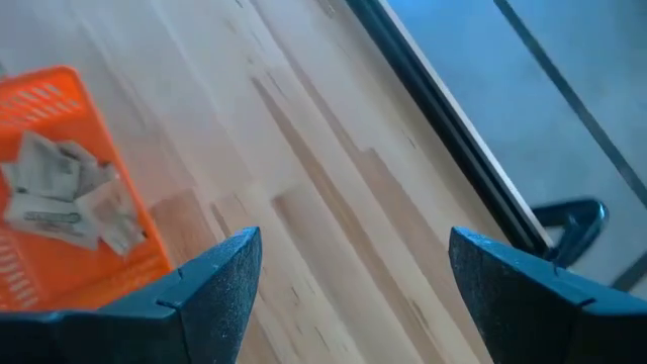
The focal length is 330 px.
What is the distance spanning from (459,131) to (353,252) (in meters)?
0.160

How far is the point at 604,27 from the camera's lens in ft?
5.644

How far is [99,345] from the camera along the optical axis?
0.134ft

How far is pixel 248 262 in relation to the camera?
0.092 m

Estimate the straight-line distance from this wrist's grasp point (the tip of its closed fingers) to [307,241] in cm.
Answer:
18.9

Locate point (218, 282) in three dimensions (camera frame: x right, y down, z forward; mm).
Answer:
(-25, 22, 74)

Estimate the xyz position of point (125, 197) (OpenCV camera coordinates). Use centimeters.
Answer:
(-15.8, 1.1, 25.6)

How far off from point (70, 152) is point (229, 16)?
19.4 centimetres

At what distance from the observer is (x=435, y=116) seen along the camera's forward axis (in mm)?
336

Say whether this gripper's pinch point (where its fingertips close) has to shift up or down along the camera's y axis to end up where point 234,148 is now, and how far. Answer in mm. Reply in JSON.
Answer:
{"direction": "up", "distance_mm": 51}

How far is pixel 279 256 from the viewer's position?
0.936 ft

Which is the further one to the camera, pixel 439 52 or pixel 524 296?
pixel 439 52

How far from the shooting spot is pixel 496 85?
1.490 meters

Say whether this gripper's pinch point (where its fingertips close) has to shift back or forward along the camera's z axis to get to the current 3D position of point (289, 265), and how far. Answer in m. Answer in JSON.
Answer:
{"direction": "forward", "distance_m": 0.176}

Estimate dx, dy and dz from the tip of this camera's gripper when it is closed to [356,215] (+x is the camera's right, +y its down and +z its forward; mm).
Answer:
(16, 12, 197)

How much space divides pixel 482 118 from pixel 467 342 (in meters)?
1.331

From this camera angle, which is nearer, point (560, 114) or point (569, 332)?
point (569, 332)

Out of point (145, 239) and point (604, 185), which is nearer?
point (145, 239)

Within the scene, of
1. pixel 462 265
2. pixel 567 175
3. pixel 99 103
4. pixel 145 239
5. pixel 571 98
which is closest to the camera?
pixel 462 265

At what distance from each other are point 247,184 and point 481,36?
5.376 ft

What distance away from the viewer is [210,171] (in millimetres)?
292

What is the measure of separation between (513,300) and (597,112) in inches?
78.46

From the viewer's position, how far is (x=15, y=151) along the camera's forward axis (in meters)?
0.259

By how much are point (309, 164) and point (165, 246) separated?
0.142 m

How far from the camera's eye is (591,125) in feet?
5.070

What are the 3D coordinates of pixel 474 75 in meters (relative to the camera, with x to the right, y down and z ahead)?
(0.664, -0.489, 1.478)

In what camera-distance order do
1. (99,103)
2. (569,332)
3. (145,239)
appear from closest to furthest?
(569,332), (145,239), (99,103)
